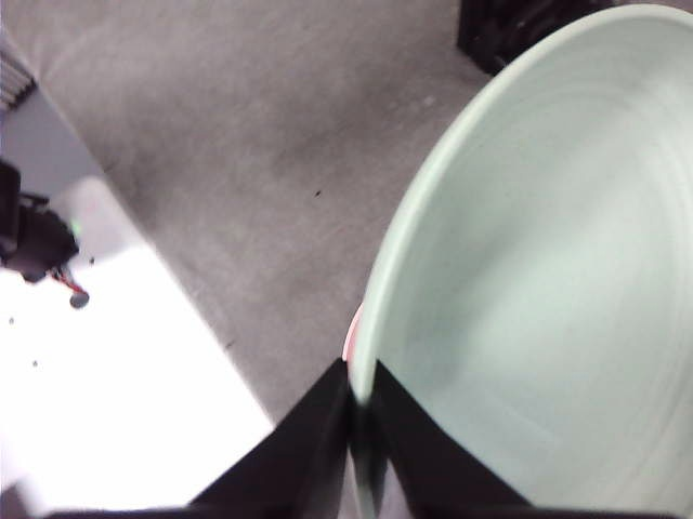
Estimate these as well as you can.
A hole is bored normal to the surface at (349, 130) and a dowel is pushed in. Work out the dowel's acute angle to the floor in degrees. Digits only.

90

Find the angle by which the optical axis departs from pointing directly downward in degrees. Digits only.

15

